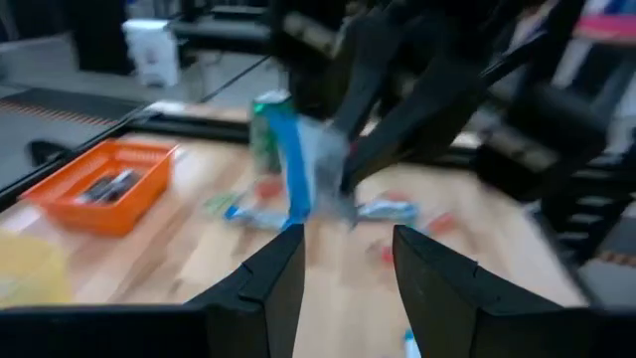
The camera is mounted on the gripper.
Operator: The green can at <274, 98> — left of the gripper or not?
Robot: yes
Operator: Would the hand remain short of the green can at <274, 98> following a 600 mm forward move along its axis?
Robot: no
